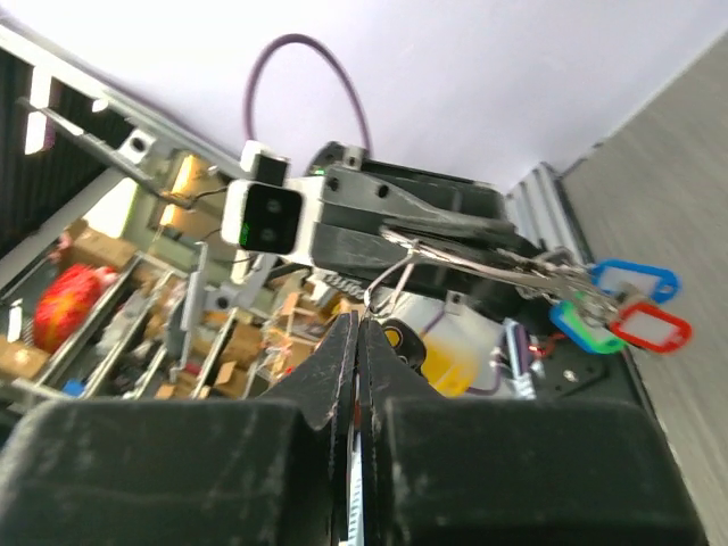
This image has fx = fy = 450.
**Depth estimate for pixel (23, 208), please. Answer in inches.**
About 134.7 in.

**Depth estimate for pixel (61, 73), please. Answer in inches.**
About 26.9 in.

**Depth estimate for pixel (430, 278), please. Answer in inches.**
About 9.9 in.

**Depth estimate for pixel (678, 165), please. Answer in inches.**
About 18.5 in.

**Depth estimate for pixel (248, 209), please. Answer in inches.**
About 10.3 in.

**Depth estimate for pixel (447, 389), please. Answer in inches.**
About 24.8 in.

